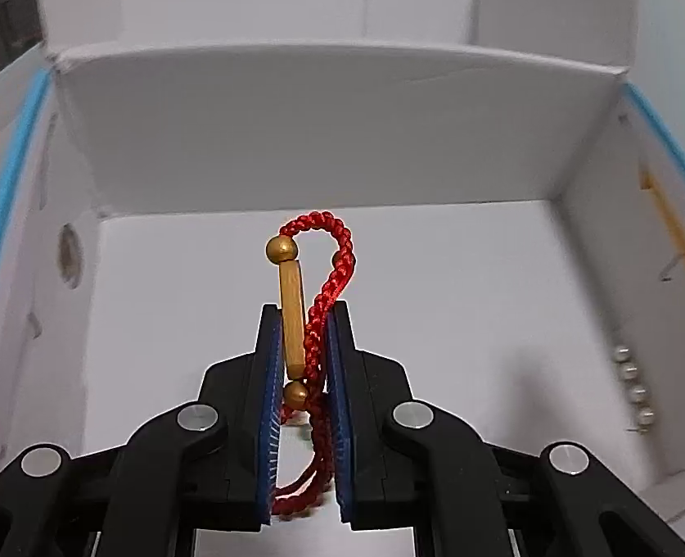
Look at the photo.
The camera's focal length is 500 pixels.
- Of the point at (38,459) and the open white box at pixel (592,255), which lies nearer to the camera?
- It looks like the point at (38,459) is nearer.
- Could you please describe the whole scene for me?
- A black gripper with blue pads on its inner faces is holding a looped red braided cord decorated with gold-coloured beads and a tan bar-shaped piece. Around it is an open white box with light blue along its side edges. A short row of pearl-like beads can be seen near the right wall of the box.
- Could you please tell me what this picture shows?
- The picture shows a black gripper holding a red braided cord with gold-coloured beads inside an open white box.
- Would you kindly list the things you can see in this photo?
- There is a black gripper, a red braided cord with gold-coloured beads, a white box and a few pearl-like beads.
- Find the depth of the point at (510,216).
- Somewhere near 13.6 inches.
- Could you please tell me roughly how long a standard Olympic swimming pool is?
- A standard Olympic swimming pool is 50 metres long.
